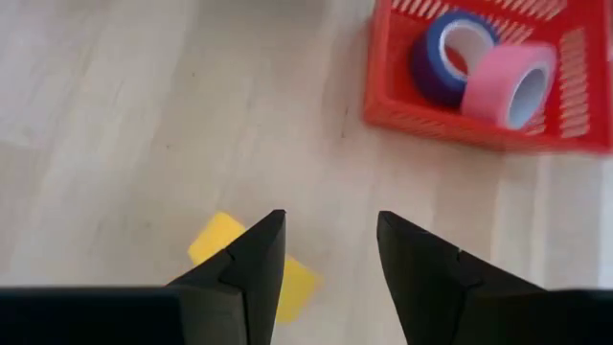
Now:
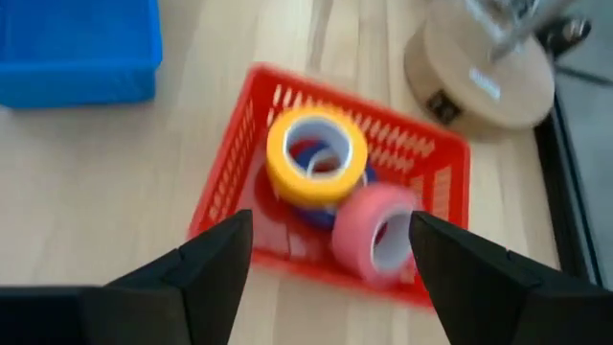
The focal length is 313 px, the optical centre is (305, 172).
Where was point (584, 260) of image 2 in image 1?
out of view
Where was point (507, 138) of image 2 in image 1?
out of view
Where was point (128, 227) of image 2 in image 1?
[314, 70]
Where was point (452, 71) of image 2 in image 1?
out of view
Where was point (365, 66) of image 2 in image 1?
out of view
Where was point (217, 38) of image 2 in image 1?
out of view
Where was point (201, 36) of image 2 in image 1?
out of view
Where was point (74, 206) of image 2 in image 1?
[268, 44]
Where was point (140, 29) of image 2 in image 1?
out of view
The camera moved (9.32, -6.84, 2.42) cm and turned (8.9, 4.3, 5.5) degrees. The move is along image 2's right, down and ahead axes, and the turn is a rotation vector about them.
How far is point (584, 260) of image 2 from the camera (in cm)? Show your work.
Same point in image 1: out of view, so can't triangulate
Depth by eye ≈ 24.9 cm
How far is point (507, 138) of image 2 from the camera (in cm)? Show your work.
Same point in image 1: out of view, so can't triangulate
Depth by eye ≈ 29.2 cm
